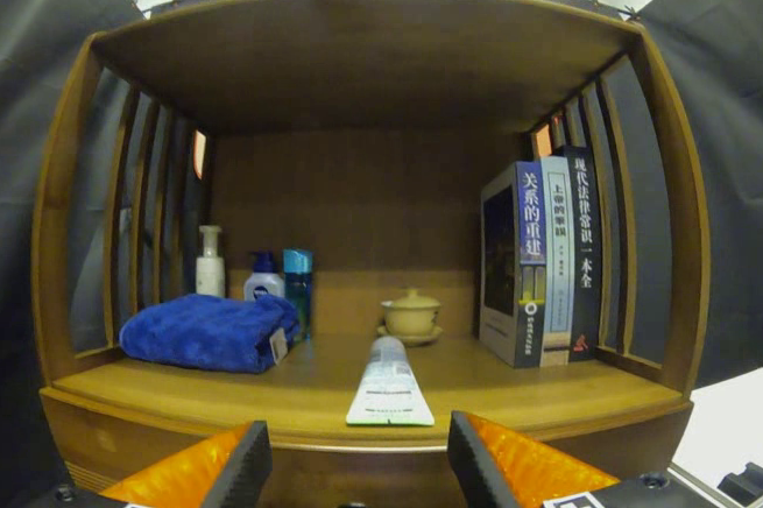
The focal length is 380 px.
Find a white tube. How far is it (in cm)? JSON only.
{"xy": [389, 385], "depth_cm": 27.9}
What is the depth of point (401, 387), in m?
0.276
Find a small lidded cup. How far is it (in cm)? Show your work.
Position in the image: (409, 315)
Edge pixels: (382, 314), (439, 321)
Size in pixels = √((439 - 382)² + (321 - 314)²) = 57 px
Real size ≈ 7.5 cm
Depth = focal length · real size / size in pixels = 380 · 7.5 / 57 = 50.0 cm
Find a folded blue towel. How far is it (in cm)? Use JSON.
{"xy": [211, 332], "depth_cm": 35.6}
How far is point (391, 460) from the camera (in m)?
0.204
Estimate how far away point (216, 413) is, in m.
0.252
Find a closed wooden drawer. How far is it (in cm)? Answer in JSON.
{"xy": [348, 489], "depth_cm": 20.5}
